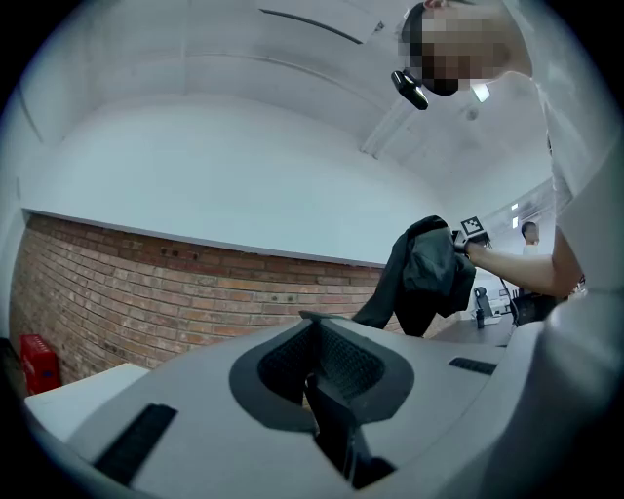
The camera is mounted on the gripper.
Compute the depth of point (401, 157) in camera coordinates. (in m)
Approximately 1.801 metres.
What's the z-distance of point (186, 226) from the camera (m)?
Approximately 0.585 metres.
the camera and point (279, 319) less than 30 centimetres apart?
No.
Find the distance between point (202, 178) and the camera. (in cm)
Approximately 68.9 centimetres.
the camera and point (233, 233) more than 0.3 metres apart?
Yes.
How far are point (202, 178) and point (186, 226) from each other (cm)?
Approximately 31.9 centimetres.
